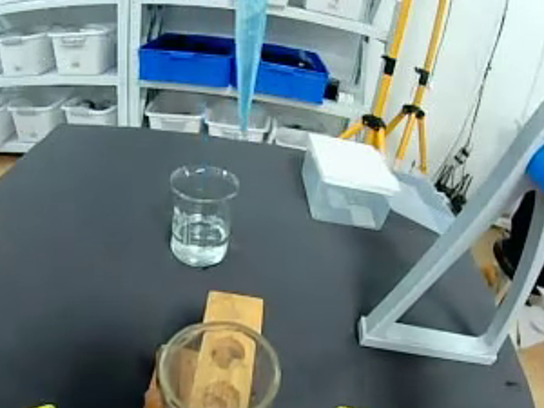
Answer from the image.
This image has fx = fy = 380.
**Question:** Which is further off, pixel column 258, row 310 or the white tip box at column 352, row 176?
**Answer:** The white tip box at column 352, row 176.

**Question:** Quick one: depth of pixel column 283, row 160?
**Answer:** 0.617 m.

**Question:** What distance is pixel column 272, row 160 from the camera at?
**Answer:** 0.607 m.

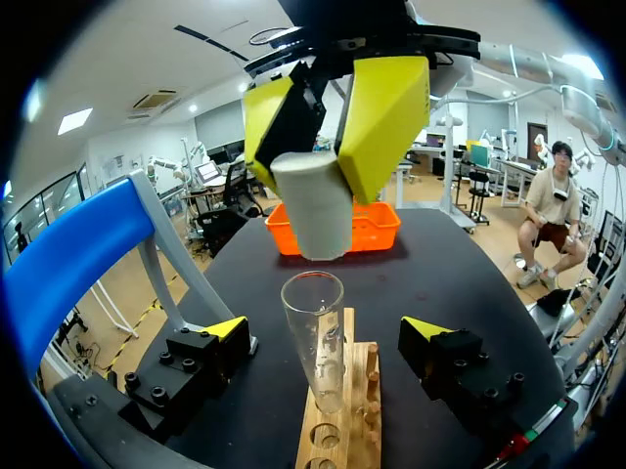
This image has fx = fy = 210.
**Question:** Which is further off, pixel column 240, row 187 or pixel column 353, row 241?
**Answer:** Pixel column 240, row 187.

**Question:** Quick one: depth of pixel column 156, row 201?
**Answer:** 0.163 m.

**Question:** What distance is pixel column 407, row 193 from the camera at?
**Answer:** 3.232 m.

